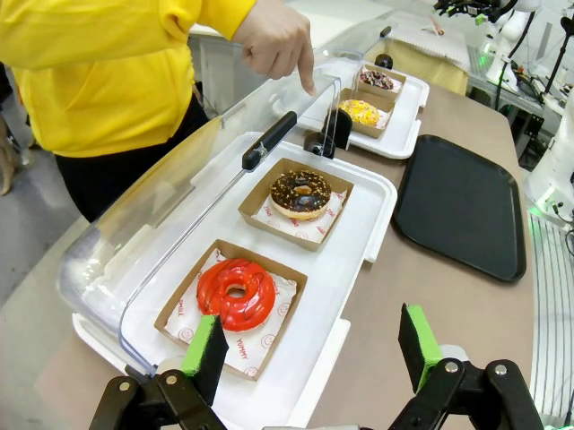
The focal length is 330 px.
Say the depth of the red-glazed donut at pixel (235, 294).
Approx. 37.5 cm
Say the depth of the black tray at pixel (462, 206).
Approx. 54.8 cm
Say the depth of pixel (413, 140).
Approx. 63.3 cm
Say the depth of pixel (44, 298).
Approx. 133.7 cm
Say the depth of pixel (253, 28).
Approx. 29.6 cm
